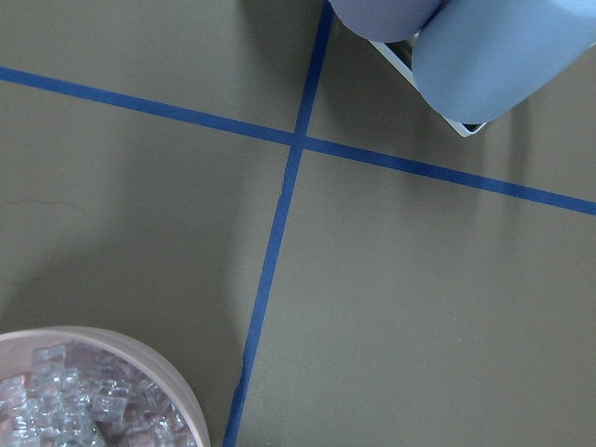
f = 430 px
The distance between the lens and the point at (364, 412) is 35.5 centimetres.
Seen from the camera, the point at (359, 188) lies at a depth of 34.8 centimetres.
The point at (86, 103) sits 34.2 centimetres from the camera.
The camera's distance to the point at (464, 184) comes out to 34.9 centimetres.
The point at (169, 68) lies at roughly 34.2 centimetres from the camera.
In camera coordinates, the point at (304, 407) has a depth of 35.4 centimetres.
